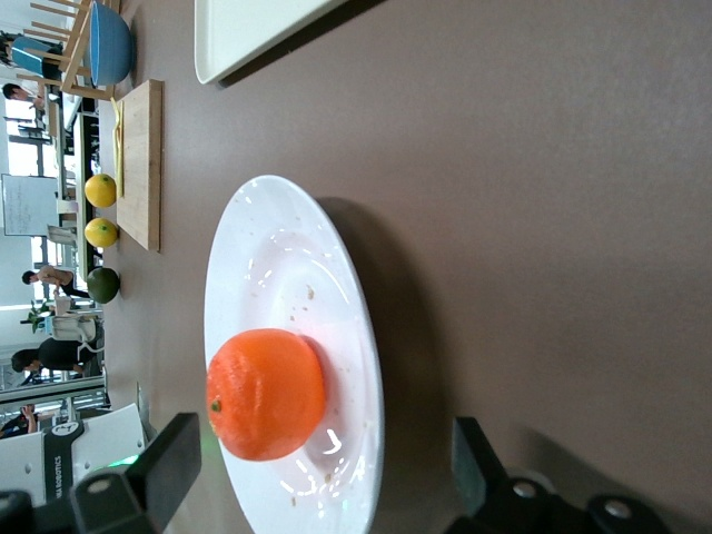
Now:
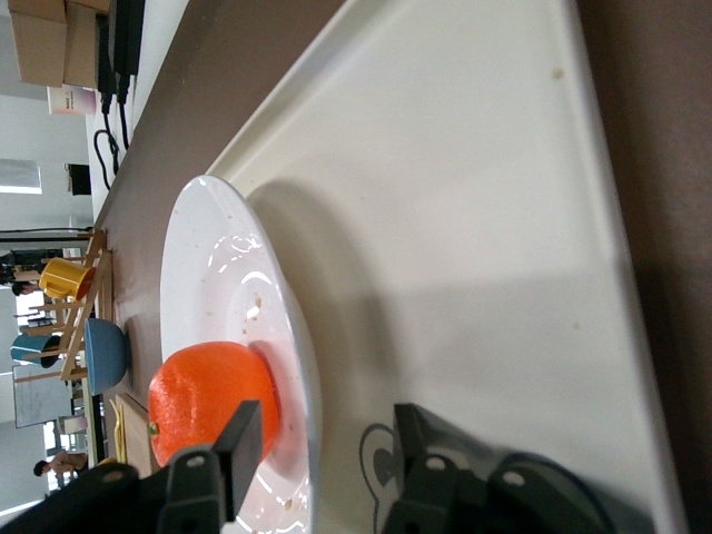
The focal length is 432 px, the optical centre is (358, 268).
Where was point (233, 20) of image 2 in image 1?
out of view
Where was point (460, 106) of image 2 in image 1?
out of view
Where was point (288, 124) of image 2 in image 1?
out of view
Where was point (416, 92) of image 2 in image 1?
out of view
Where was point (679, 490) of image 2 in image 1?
out of view
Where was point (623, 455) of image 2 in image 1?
out of view
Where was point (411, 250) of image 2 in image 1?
out of view
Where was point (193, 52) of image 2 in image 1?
out of view
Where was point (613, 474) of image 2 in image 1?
out of view
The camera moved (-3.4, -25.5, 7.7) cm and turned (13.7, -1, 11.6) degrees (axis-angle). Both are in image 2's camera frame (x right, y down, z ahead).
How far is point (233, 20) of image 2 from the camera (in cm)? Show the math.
In image 1: out of view, so can't triangulate
Estimated depth ≈ 27.0 cm
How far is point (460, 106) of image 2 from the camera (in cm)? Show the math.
In image 1: out of view, so can't triangulate
Estimated depth ≈ 12.9 cm
